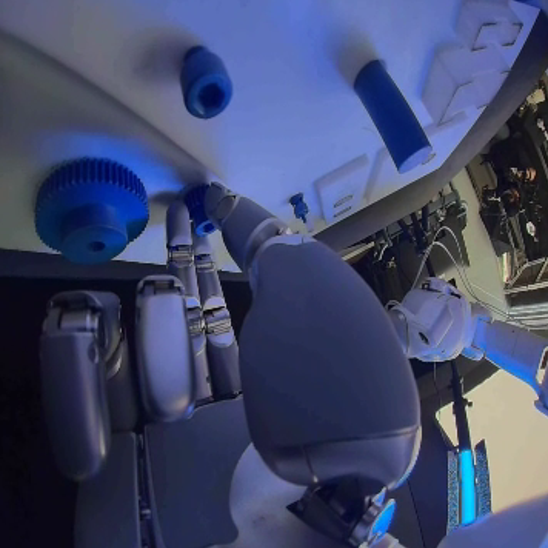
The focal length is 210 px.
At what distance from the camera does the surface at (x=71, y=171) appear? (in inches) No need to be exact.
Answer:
around 2 in
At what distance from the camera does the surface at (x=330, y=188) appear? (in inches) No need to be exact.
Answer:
around 7 in
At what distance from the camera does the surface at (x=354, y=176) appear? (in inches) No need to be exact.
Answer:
around 7 in
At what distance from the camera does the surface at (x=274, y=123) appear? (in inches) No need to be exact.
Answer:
around 3 in
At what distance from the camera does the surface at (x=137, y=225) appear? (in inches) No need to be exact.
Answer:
around 4 in
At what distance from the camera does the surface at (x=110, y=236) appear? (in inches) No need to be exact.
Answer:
around 3 in
